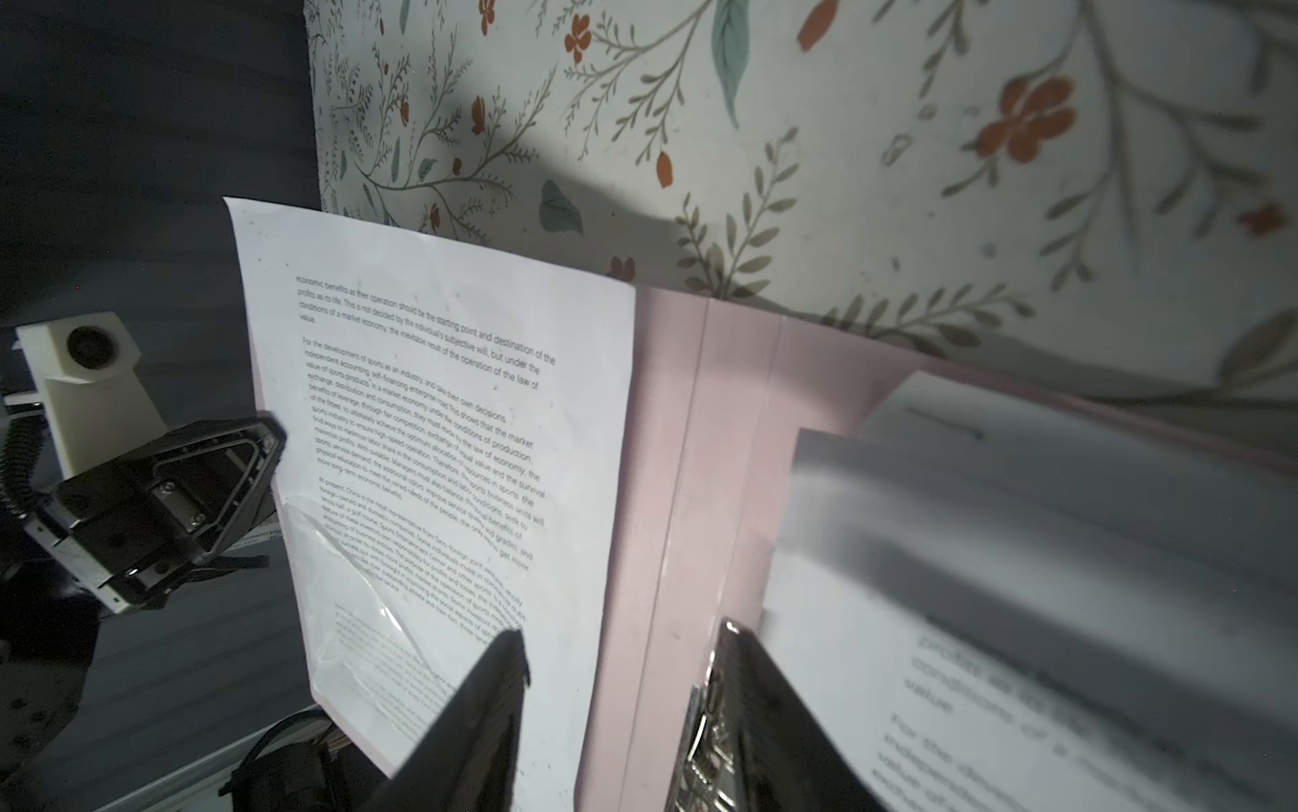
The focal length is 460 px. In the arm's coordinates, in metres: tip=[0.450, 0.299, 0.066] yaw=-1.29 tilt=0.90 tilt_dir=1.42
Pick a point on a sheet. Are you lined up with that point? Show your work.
Sheet: at (443, 359)
Going straight down, the gripper lands at: (744, 578)
Error right in the image ≈ -0.120 m
Error up in the image ≈ 0.052 m
Image right, in the arm's axes = (cos(yaw), sin(yaw)) = (cos(-1.29), sin(-1.29)) = (0.277, -0.961)
Image up, in the arm's axes = (-sin(yaw), cos(yaw)) = (0.961, 0.277)
Move = error right * image right + error up * image up = -0.120 * (0.277, -0.961) + 0.052 * (0.961, 0.277) = (0.017, 0.130) m
New position = tip + move = (0.450, 0.299) + (0.017, 0.130) = (0.467, 0.429) m
Length of the move = sqrt(0.017^2 + 0.130^2) = 0.131 m
Lined up (within 0.02 m)? 0.131 >= 0.02, so no
